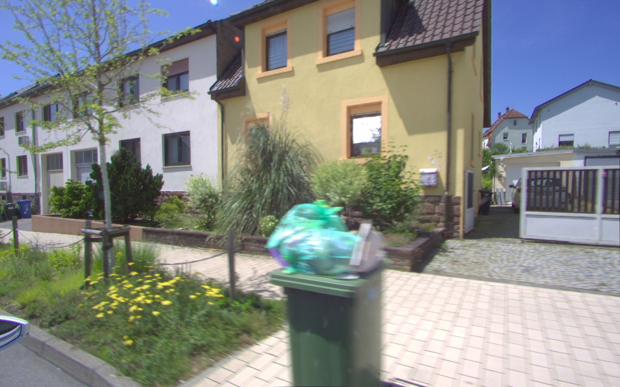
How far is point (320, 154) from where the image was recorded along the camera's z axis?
9.39 metres

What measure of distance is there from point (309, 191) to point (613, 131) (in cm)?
4435

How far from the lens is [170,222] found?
33.1 ft

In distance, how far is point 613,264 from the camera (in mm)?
5354

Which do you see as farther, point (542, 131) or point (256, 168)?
point (542, 131)

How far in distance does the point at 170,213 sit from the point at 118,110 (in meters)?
6.88

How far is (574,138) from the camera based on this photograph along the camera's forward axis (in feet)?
122

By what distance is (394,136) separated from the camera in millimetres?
8288

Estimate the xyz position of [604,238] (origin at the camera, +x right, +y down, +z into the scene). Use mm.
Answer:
(5863, 758, 6329)

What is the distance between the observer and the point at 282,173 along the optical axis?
757 centimetres

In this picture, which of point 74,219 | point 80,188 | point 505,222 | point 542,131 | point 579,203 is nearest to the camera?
point 579,203

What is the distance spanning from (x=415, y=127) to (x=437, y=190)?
5.38 feet

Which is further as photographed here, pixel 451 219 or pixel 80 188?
pixel 80 188

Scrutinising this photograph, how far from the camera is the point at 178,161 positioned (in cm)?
1337

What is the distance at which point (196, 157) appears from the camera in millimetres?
12357

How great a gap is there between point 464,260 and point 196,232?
6.22 m

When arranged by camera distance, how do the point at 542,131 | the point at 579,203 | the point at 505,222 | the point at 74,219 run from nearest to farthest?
the point at 579,203, the point at 505,222, the point at 74,219, the point at 542,131

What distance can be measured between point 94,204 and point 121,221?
1.18 m

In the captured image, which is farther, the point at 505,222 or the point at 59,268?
the point at 505,222

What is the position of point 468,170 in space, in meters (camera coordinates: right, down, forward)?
(3.81, -0.67, 7.66)

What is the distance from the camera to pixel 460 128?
7494 millimetres

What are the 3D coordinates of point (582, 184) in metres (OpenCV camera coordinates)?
(5.51, -0.29, 6.43)

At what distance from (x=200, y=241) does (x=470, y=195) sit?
6.85 metres
